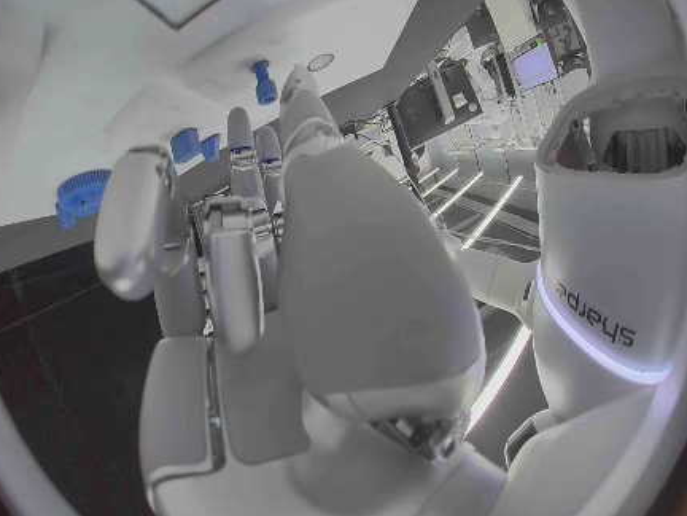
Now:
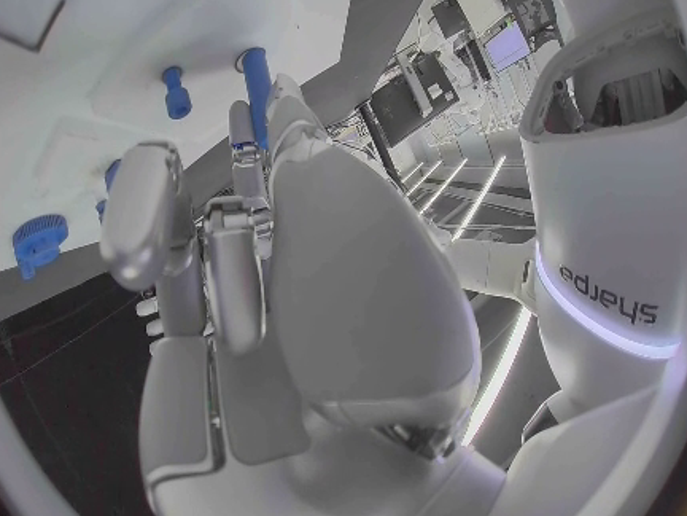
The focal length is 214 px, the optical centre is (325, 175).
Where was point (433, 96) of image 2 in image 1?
[457, 105]
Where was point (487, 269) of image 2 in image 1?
[492, 281]
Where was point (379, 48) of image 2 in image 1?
[416, 58]
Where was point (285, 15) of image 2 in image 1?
[356, 32]
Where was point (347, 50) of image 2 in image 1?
[391, 60]
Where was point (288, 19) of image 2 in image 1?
[357, 35]
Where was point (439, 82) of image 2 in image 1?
[464, 91]
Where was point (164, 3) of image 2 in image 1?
[276, 12]
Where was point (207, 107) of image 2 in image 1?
hidden
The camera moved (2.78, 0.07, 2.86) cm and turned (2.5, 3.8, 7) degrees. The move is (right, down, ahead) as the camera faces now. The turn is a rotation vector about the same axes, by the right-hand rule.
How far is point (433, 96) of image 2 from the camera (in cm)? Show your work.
Same point in image 1: (457, 105)
Lens distortion: too large to triangulate
Estimated depth ≈ 122.2 cm
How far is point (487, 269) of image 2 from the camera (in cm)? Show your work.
Same point in image 1: (492, 281)
Lens distortion: too large to triangulate
Estimated depth ≈ 34.6 cm
